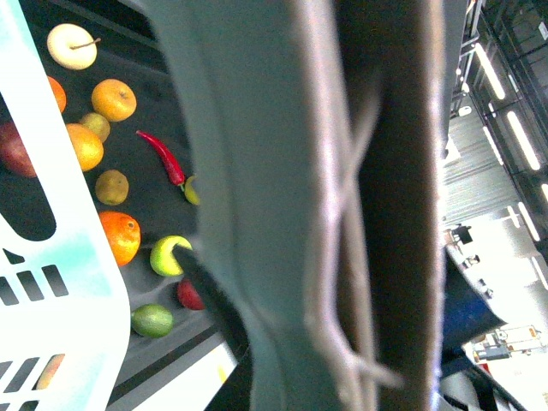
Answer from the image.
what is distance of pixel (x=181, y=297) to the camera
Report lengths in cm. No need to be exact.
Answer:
~67 centimeters.
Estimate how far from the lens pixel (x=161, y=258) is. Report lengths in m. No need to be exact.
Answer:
~0.64 meters.
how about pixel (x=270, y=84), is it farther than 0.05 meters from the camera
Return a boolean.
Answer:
True
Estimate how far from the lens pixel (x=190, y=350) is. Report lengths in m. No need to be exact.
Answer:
~0.65 meters.
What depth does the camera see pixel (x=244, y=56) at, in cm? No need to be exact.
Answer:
~7 centimeters.
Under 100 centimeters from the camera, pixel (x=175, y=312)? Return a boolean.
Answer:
True
